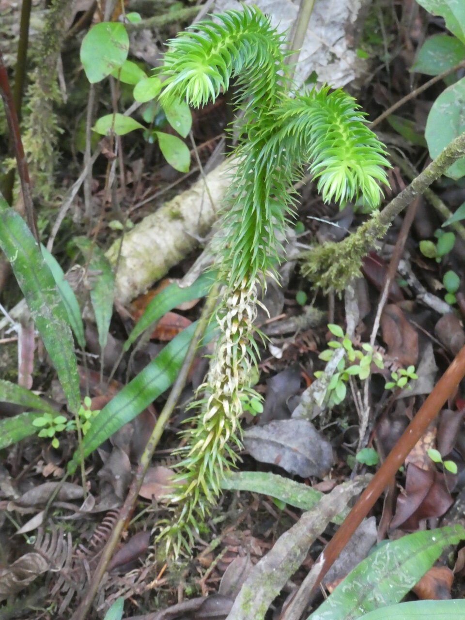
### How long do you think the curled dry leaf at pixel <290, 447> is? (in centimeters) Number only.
6.2

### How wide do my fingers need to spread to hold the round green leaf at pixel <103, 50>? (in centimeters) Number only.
2.9

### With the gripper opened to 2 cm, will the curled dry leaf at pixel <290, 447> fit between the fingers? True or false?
False.

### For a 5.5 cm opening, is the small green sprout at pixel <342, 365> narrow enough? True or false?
True.

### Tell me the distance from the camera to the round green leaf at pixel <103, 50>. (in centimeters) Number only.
40.9

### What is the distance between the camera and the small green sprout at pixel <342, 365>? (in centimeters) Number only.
45.2

